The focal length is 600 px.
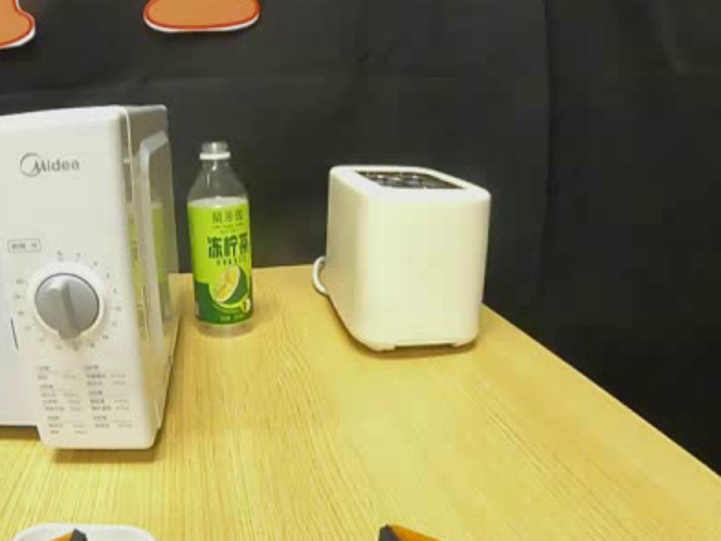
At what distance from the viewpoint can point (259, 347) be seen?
561mm

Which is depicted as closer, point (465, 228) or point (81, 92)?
point (465, 228)

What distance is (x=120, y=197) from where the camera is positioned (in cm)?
30.7

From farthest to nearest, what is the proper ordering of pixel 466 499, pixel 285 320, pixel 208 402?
pixel 285 320 → pixel 208 402 → pixel 466 499

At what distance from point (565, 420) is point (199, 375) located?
0.316 metres

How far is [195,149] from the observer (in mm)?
800

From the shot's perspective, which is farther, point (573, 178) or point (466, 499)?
point (573, 178)

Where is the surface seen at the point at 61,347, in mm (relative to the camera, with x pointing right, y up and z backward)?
(-179, -54, -319)

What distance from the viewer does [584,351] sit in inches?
37.65

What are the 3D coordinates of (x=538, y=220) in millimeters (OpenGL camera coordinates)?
(313, 96, -988)

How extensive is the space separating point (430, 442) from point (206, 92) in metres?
0.623

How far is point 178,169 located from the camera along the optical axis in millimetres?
801

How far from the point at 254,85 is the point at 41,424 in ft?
2.058

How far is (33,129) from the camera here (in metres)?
0.280

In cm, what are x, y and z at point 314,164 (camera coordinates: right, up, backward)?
(-6.4, 17.9, -85.7)

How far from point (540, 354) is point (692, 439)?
1.390ft

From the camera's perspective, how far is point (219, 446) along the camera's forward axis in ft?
1.266

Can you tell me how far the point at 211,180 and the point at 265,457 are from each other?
1.039 ft

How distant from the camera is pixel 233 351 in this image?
0.548 m

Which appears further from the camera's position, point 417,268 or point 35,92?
point 35,92

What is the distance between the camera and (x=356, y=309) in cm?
55.5

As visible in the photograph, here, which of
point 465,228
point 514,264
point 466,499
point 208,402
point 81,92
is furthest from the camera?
point 514,264

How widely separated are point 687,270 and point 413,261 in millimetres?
489
